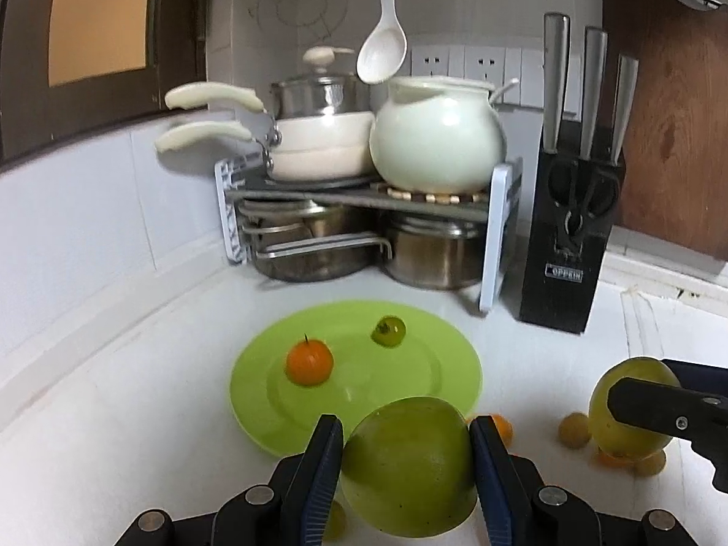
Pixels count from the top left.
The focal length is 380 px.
Which border of the frame, right or left, lies furthest from the wooden board located at <697, 129>?
left
On which side should I place a label so it stays clear of the wooden board located at <697, 129>, right or left?
left
